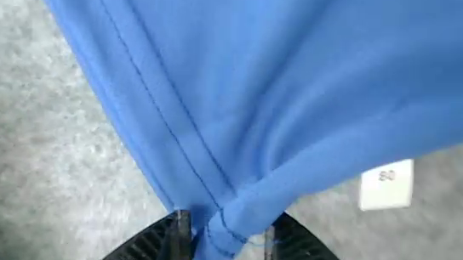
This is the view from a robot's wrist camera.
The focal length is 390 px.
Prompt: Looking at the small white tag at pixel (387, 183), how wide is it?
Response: About 1.8 cm, judging by the image.

